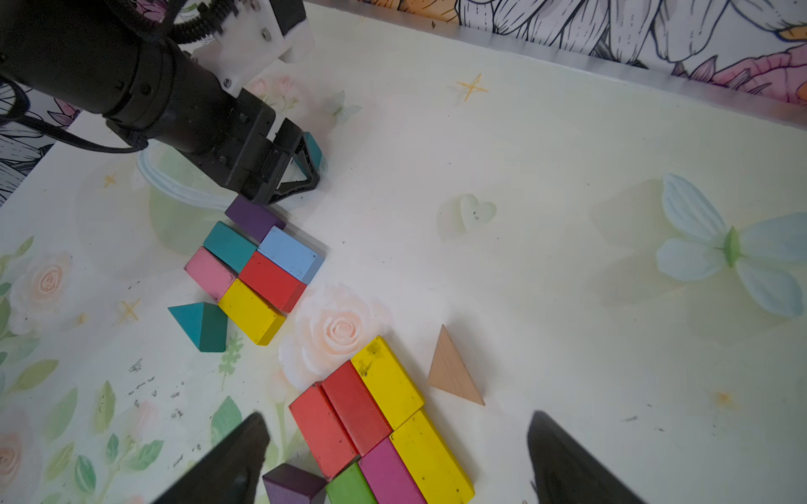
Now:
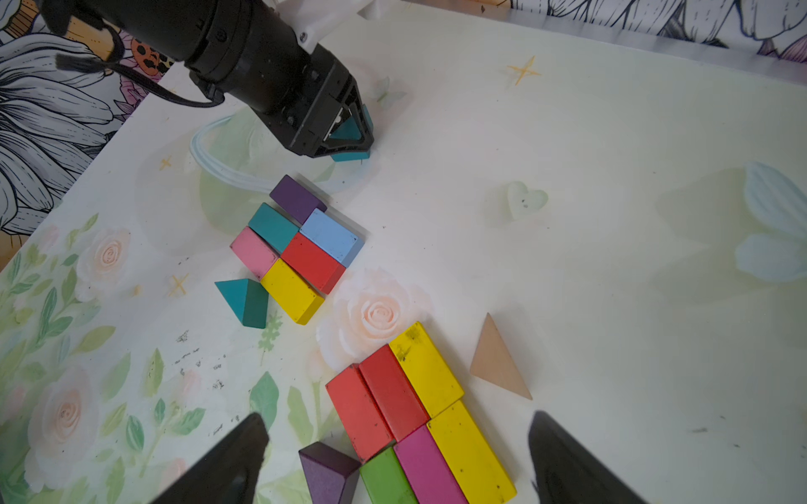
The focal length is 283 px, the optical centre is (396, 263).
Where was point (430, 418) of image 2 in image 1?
[393, 430]
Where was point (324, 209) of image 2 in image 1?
[282, 226]
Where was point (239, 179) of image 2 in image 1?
[192, 196]
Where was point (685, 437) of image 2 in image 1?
[619, 426]
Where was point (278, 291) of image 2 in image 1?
[237, 313]
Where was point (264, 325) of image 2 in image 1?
[223, 348]
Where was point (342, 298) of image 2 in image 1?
[303, 316]
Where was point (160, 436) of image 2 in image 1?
[114, 474]
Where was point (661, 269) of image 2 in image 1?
[596, 274]
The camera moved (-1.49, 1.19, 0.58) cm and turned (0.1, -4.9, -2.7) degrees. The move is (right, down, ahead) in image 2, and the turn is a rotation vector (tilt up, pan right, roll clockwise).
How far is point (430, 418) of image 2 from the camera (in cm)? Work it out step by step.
Same point in image 1: (393, 430)
Lens distortion: small, but non-square pixels can throw off triangulation
Depth ≈ 20.3 cm
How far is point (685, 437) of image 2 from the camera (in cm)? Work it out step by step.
Same point in image 1: (619, 426)
Lens distortion: small, but non-square pixels can throw off triangulation
Depth ≈ 17.5 cm
